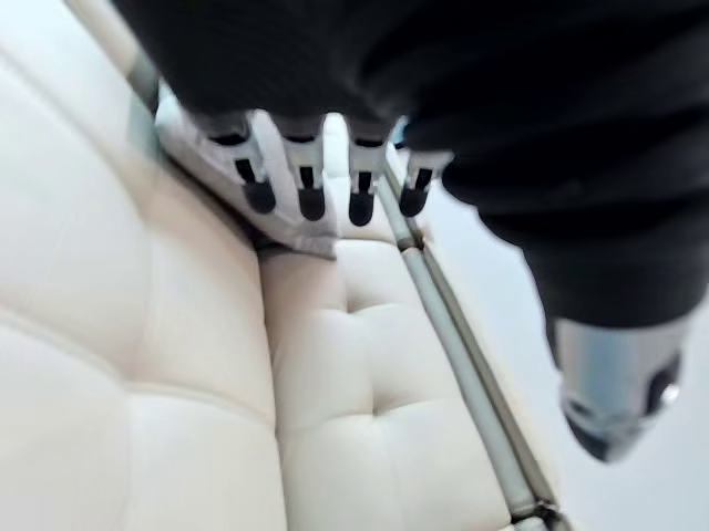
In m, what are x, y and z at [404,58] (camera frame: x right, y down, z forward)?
(0.010, -0.052, 0.079)

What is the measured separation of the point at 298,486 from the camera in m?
0.460

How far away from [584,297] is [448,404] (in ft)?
1.738

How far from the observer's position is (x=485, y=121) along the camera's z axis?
7.7 cm

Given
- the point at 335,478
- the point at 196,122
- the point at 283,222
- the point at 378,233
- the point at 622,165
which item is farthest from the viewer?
the point at 378,233

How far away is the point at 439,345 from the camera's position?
0.658 metres

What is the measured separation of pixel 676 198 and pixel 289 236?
24.16 inches

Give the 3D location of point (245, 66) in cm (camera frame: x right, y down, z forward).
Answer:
(-3.5, -6.3, 10.0)

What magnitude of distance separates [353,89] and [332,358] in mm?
526

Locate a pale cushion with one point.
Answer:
(238,194)

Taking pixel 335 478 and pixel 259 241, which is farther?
pixel 259 241

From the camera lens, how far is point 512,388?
0.627 m

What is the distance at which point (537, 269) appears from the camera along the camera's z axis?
0.097 meters

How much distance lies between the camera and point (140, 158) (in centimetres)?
37.8

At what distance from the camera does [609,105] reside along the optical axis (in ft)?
0.231

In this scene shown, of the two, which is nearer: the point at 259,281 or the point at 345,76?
the point at 345,76

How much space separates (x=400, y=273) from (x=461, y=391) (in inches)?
10.79

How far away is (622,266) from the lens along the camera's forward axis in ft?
0.307
